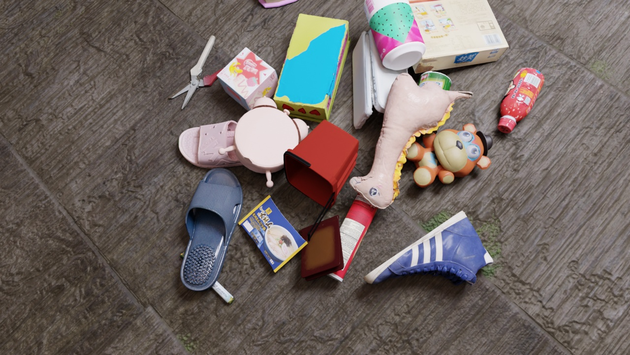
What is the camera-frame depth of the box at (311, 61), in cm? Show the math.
Edge pixels: (326, 17), (297, 117)
True size parallel to the image plane ~ 23.1 cm
Apparent size = sqrt((326 - 297)**2 + (117 - 17)**2) = 104 px
Focal length ~ 450 px
Depth = focal length * true size / apparent size = 450 * 23.1 / 104 = 100.0 cm
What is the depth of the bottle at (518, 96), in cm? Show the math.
Edge pixels: (534, 68), (503, 133)
True size parallel to the image plane ~ 14.7 cm
Apparent size = sqrt((534 - 503)**2 + (133 - 68)**2) = 72 px
Depth = focal length * true size / apparent size = 450 * 14.7 / 72 = 91.9 cm
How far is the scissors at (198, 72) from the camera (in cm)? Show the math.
Edge pixels: (214, 35), (172, 99)
True size parallel to the image plane ~ 17.9 cm
Apparent size = sqrt((214 - 172)**2 + (99 - 35)**2) = 77 px
Depth = focal length * true size / apparent size = 450 * 17.9 / 77 = 104.6 cm
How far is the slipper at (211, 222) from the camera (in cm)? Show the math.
Edge pixels: (227, 169), (188, 288)
True size parallel to the image plane ~ 25.2 cm
Apparent size = sqrt((227 - 188)**2 + (288 - 169)**2) = 125 px
Depth = focal length * true size / apparent size = 450 * 25.2 / 125 = 90.7 cm
